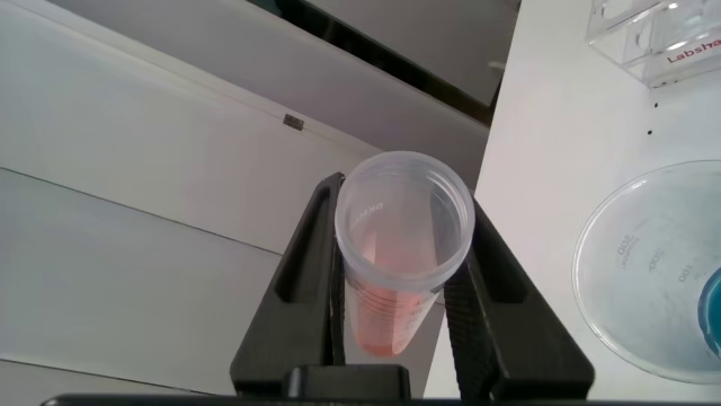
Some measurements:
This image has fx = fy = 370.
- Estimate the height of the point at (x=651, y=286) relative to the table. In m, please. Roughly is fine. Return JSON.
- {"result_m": 0.10}
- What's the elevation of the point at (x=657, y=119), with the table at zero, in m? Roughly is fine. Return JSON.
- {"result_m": 0.00}
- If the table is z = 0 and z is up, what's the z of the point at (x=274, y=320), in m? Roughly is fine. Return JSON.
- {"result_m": 0.24}
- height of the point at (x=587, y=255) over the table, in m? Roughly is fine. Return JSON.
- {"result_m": 0.10}
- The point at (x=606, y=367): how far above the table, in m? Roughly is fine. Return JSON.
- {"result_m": 0.00}
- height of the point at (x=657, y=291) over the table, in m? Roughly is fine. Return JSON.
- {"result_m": 0.10}
